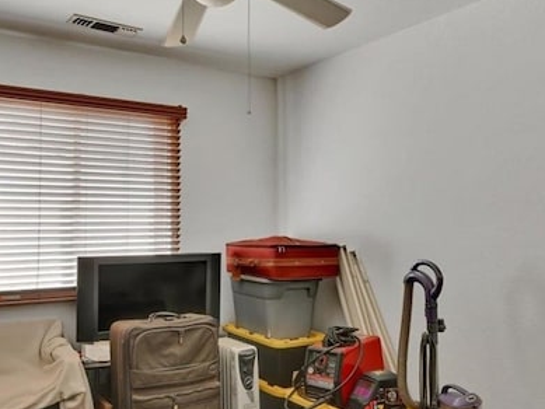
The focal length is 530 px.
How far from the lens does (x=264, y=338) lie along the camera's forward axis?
10.5 ft

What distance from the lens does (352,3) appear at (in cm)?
278

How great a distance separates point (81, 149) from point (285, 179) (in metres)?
1.56

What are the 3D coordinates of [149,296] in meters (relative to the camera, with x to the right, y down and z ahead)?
(-0.74, 0.55, 3.09)

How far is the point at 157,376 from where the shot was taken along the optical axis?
256cm

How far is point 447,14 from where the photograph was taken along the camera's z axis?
9.70 feet

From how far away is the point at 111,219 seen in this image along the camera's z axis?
3306mm

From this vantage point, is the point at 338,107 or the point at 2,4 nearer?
the point at 2,4

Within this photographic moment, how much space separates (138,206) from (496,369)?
7.40 ft

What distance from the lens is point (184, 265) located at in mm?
3232

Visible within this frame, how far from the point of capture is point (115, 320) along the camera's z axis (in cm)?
296

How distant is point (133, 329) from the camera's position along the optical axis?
2.53 m

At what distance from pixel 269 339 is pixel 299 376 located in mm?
350

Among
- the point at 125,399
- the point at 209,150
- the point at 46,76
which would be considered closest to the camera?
the point at 125,399

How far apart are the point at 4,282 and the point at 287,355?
1718mm

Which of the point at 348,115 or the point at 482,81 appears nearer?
the point at 482,81

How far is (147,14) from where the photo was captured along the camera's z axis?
2.83m

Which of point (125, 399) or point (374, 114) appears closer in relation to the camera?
point (125, 399)

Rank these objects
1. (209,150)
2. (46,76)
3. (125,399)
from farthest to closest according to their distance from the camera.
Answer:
(209,150) → (46,76) → (125,399)

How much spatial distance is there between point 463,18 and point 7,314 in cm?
299

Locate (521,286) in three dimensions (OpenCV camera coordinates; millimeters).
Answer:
(1151, 386, 2598)

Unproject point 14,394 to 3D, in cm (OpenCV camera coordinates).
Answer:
(-126, 93, 242)

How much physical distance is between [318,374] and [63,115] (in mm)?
2135
